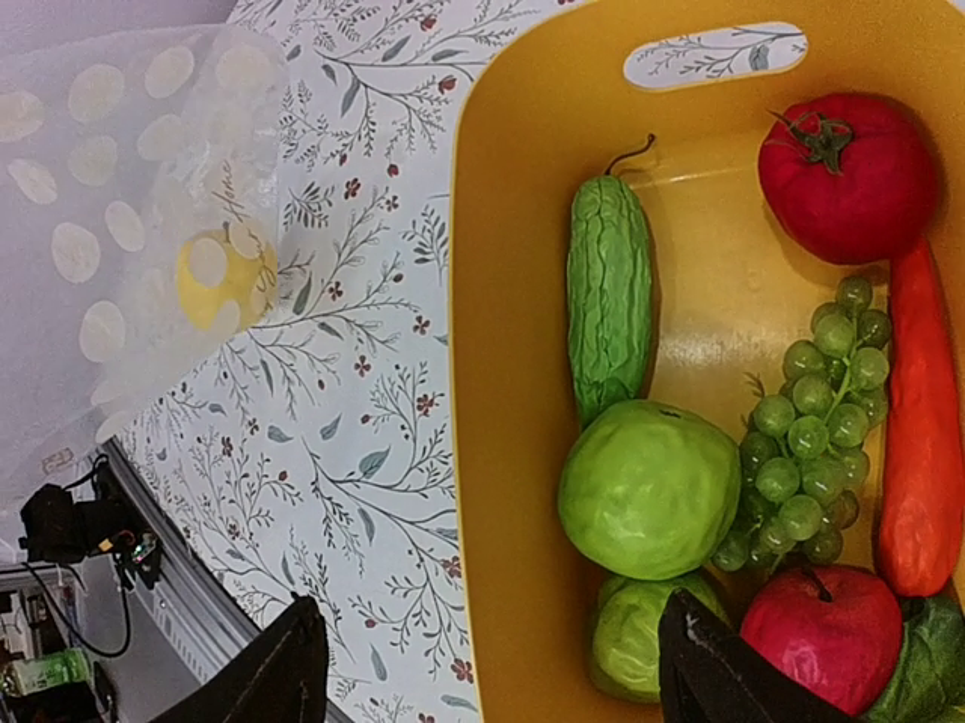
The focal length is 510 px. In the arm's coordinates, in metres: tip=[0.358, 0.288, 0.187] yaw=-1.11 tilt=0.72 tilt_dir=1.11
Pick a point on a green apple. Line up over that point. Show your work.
Green apple: at (649, 488)
Where the gripper would land: (615, 522)
Offset right in the image ≈ 0.012 m
Offset up in the image ≈ 0.013 m
Image right, in the arm's axes = (cos(yaw), sin(yaw)) = (cos(-1.11), sin(-1.11)) = (0.445, -0.896)
Image up, in the arm's axes = (-sin(yaw), cos(yaw)) = (0.896, 0.445)
Move = offset right * image right + offset up * image up = 0.012 * (0.445, -0.896) + 0.013 * (0.896, 0.445) = (0.017, -0.005) m
New position = tip + move = (0.358, 0.288) + (0.017, -0.005) = (0.375, 0.283) m
Distance to move = sqrt(0.017^2 + (-0.005)^2) = 0.018 m
Lined up before the move (within 0.02 m)? 0.018 < 0.02, so yes
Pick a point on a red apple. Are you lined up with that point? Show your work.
Red apple: at (822, 640)
Where the gripper would land: (615, 522)
Offset right in the image ≈ 0.082 m
Offset up in the image ≈ -0.049 m
Image right, in the arm's axes = (cos(yaw), sin(yaw)) = (cos(-1.11), sin(-1.11)) = (0.445, -0.896)
Image up, in the arm's axes = (-sin(yaw), cos(yaw)) = (0.896, 0.445)
Move = offset right * image right + offset up * image up = 0.082 * (0.445, -0.896) + (-0.049) * (0.896, 0.445) = (-0.007, -0.095) m
New position = tip + move = (0.358, 0.288) + (-0.007, -0.095) = (0.351, 0.193) m
Distance to move = sqrt((-0.007)^2 + (-0.095)^2) = 0.095 m
Lined up (within 0.02 m)? 0.095 >= 0.02, so no
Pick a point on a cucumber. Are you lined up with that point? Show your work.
Cucumber: at (606, 309)
Where the gripper would land: (615, 522)
Offset right in the image ≈ -0.010 m
Offset up in the image ≈ 0.088 m
Image right, in the arm's axes = (cos(yaw), sin(yaw)) = (cos(-1.11), sin(-1.11)) = (0.445, -0.896)
Image up, in the arm's axes = (-sin(yaw), cos(yaw)) = (0.896, 0.445)
Move = offset right * image right + offset up * image up = -0.010 * (0.445, -0.896) + 0.088 * (0.896, 0.445) = (0.074, 0.048) m
New position = tip + move = (0.358, 0.288) + (0.074, 0.048) = (0.432, 0.336) m
Distance to move = sqrt(0.074^2 + 0.048^2) = 0.088 m
Lined up (within 0.02 m)? 0.088 >= 0.02, so no
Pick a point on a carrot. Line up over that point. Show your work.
Carrot: at (920, 437)
Where the gripper would land: (615, 522)
Offset right in the image ≈ 0.129 m
Offset up in the image ≈ 0.022 m
Image right, in the arm's axes = (cos(yaw), sin(yaw)) = (cos(-1.11), sin(-1.11)) = (0.445, -0.896)
Image up, in the arm's axes = (-sin(yaw), cos(yaw)) = (0.896, 0.445)
Move = offset right * image right + offset up * image up = 0.129 * (0.445, -0.896) + 0.022 * (0.896, 0.445) = (0.077, -0.106) m
New position = tip + move = (0.358, 0.288) + (0.077, -0.106) = (0.435, 0.182) m
Distance to move = sqrt(0.077^2 + (-0.106)^2) = 0.131 m
Lined up before the move (within 0.02 m)? 0.131 >= 0.02, so no
